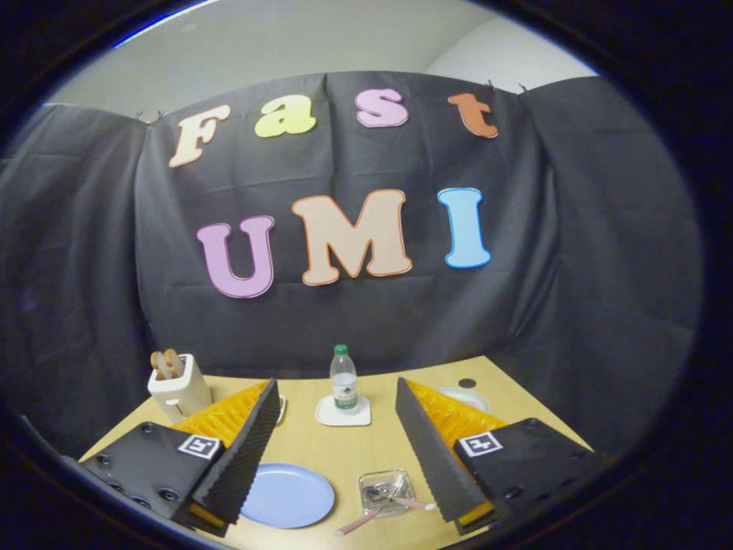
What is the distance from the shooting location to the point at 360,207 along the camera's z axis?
0.760 m

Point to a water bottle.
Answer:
(343,376)

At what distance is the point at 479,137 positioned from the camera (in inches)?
29.68

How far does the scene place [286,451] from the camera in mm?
391

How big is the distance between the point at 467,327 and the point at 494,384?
0.253 meters

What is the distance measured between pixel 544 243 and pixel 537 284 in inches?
6.91

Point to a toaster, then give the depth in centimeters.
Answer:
[179,390], 38.5 centimeters

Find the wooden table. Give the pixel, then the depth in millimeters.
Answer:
[338,451], 401 millimeters

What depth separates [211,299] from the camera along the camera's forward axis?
29.67 inches

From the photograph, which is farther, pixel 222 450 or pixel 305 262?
pixel 305 262

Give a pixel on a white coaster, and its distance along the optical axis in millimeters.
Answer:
(332,415), 525 millimeters

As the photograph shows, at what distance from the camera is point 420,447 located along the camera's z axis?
0.281 feet

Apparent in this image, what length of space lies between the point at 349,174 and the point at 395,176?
0.487ft

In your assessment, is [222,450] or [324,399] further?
[324,399]

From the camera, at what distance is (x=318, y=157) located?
28.93 inches

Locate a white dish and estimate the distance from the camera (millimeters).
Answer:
(469, 397), 534 millimeters

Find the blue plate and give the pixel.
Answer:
(288, 496)

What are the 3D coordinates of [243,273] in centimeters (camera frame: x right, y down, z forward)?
(-40.1, -1.0, 75.4)

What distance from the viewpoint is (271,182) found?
2.404ft

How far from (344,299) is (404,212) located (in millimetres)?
368

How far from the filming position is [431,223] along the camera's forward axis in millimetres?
773

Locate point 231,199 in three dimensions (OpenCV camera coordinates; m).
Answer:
(-0.450, -0.301, 0.727)

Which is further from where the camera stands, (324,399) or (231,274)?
(231,274)
